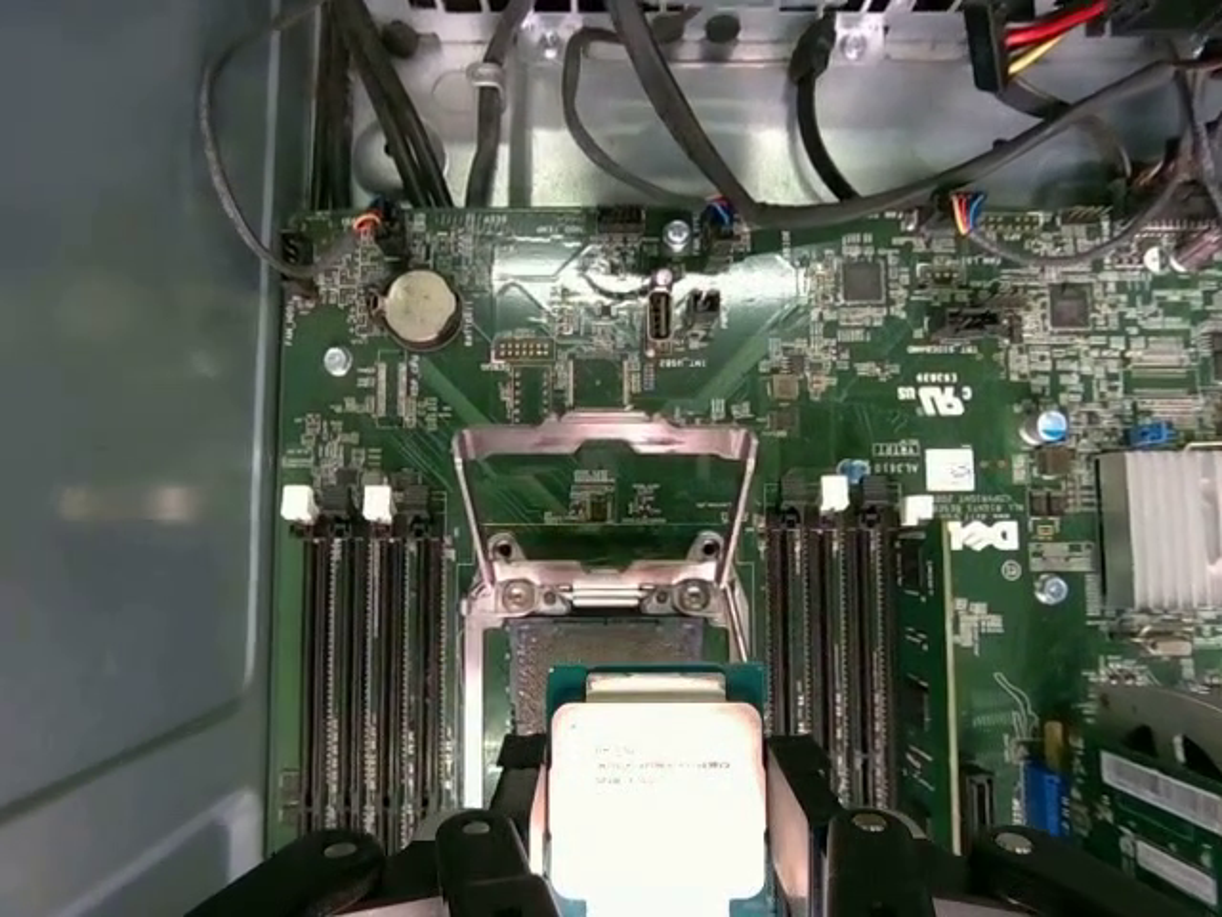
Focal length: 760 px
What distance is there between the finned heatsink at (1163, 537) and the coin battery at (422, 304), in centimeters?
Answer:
20.4
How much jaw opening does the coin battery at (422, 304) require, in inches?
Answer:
0.9
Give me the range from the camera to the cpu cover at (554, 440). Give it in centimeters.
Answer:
20.6
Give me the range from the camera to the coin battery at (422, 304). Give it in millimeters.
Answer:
204
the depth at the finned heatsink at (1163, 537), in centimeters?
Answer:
19.4
